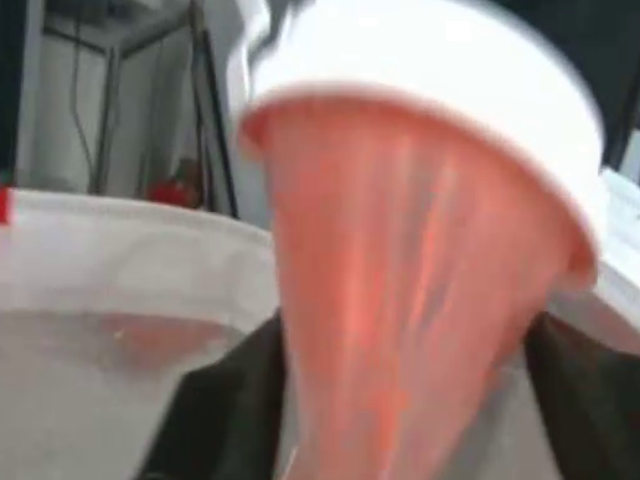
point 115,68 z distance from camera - 172.9 cm.
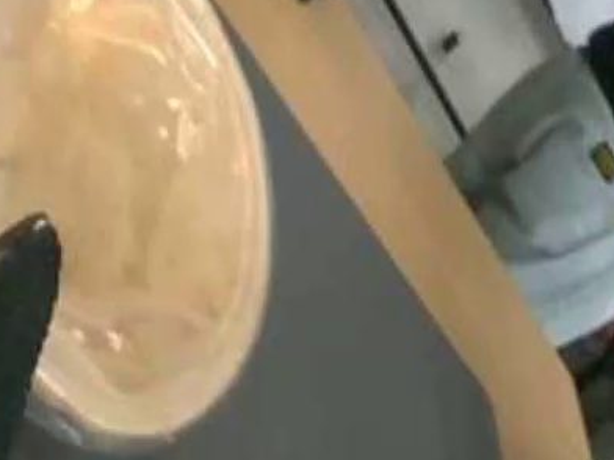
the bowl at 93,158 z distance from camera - 32.9 cm.
